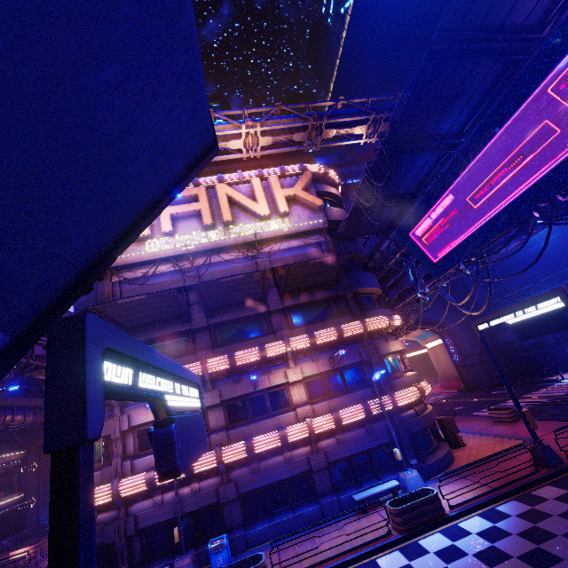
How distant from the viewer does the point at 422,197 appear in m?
17.7

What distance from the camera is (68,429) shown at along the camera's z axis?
6.55 ft

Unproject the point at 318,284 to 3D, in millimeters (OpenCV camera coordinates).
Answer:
(2339, 30, 19438)

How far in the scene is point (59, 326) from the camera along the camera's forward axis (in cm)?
227

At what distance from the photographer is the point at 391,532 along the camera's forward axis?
1180 centimetres

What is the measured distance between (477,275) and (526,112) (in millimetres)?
8926

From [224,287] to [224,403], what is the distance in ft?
22.9

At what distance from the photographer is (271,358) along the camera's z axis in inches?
686

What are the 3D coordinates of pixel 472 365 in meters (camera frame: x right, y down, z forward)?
(27.95, 12.04, 42.09)

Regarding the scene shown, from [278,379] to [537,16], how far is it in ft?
62.5

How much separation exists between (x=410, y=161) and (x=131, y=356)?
53.9 ft

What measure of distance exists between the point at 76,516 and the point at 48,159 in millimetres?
3069

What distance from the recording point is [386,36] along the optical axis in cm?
6241

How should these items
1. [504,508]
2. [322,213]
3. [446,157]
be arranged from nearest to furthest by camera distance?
[504,508], [446,157], [322,213]

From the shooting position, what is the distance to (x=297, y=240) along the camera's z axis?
21016 millimetres

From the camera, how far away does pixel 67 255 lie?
3.55 m

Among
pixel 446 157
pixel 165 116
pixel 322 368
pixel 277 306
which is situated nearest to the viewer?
pixel 165 116

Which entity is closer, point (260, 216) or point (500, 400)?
point (260, 216)

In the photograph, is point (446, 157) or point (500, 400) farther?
point (500, 400)

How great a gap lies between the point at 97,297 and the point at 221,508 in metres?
14.3

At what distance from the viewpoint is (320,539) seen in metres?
13.0

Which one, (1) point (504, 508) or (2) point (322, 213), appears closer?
(1) point (504, 508)

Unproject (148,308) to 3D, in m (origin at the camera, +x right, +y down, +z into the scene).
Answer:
(-7.52, 1.36, 15.79)
